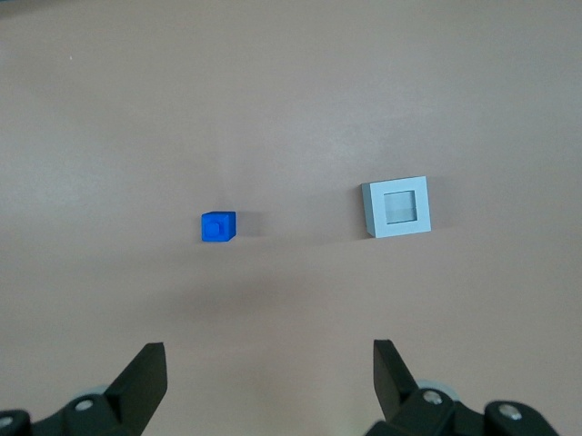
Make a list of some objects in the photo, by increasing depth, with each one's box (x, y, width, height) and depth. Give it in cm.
- light blue square block: [361, 176, 70, 62], 57.1 cm
- blue cube: [201, 212, 35, 31], 57.5 cm

